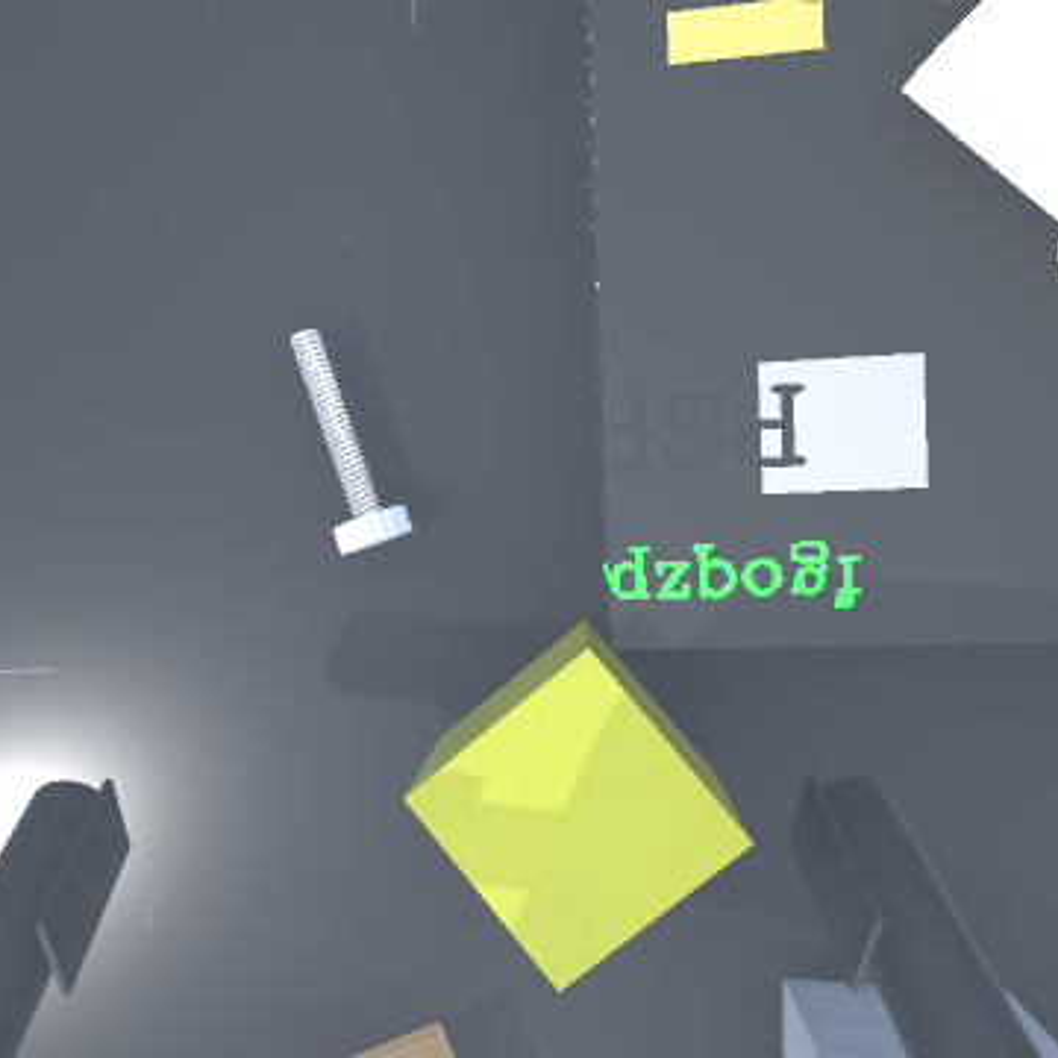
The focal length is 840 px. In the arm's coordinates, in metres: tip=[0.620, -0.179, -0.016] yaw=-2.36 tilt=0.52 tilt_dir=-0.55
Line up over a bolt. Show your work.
Bolt: pixel (345, 454)
Where the gripper would land: (483, 750)
Error right in the picture ≈ -0.021 m
Error up in the picture ≈ 0.049 m
Picture right, in the arm's axes = (cos(yaw), sin(yaw)) = (cos(-2.36), sin(-2.36)) = (-0.710, -0.704)
Picture up, in the arm's axes = (-sin(yaw), cos(yaw)) = (0.704, -0.710)
Move = error right * picture right + error up * picture up = -0.021 * (-0.710, -0.704) + 0.049 * (0.704, -0.710) = (0.049, -0.020) m
Target = tip + move = (0.620, -0.179) + (0.049, -0.020) = (0.669, -0.199) m
Length of the move = sqrt(0.049^2 + (-0.020)^2) = 0.053 m
Lined up already (within 0.02 m)? 0.053 >= 0.02, so no
